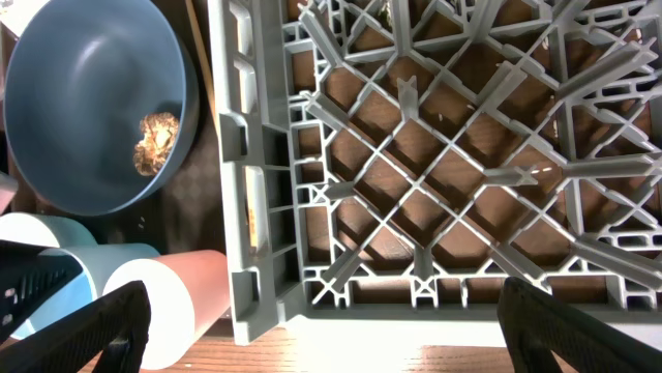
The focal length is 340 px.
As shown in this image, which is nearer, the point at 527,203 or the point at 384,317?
the point at 527,203

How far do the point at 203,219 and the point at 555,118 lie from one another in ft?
0.973

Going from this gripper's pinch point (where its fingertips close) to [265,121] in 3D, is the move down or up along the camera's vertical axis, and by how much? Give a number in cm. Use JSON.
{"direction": "up", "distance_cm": 7.9}

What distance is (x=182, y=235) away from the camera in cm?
31.9

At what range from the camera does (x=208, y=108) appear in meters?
0.310

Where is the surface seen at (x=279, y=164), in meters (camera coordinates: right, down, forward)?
(-0.037, -0.016, 0.262)

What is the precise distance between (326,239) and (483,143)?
143mm

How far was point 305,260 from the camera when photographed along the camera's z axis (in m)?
0.279

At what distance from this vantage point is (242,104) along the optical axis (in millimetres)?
224

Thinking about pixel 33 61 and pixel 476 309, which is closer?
pixel 476 309

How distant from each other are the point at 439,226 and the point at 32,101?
0.398m

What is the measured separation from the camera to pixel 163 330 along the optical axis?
229 millimetres

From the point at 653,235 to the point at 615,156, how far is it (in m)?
0.057

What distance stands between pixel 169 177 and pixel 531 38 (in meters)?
0.308

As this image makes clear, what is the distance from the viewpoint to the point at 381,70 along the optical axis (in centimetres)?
25.2

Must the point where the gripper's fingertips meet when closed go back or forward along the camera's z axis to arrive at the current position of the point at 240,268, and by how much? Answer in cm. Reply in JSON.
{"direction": "forward", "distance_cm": 10.3}

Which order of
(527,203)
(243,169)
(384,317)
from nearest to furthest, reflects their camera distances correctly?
(243,169) < (527,203) < (384,317)

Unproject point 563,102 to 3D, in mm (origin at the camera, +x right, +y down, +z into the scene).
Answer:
(159, -56, 224)

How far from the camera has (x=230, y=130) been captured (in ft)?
0.672

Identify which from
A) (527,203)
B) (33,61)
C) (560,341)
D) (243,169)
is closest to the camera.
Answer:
(560,341)

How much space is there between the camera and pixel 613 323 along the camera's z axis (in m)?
0.210

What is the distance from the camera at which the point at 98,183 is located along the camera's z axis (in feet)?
1.083

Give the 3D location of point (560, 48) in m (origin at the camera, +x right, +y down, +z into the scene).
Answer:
(0.157, -0.092, 0.224)

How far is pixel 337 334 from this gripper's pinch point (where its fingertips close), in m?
0.179

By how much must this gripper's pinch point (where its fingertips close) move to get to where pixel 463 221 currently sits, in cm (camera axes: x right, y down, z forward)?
(9.7, -0.9, 14.3)

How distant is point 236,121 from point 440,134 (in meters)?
0.141

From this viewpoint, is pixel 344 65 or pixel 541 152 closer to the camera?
pixel 541 152
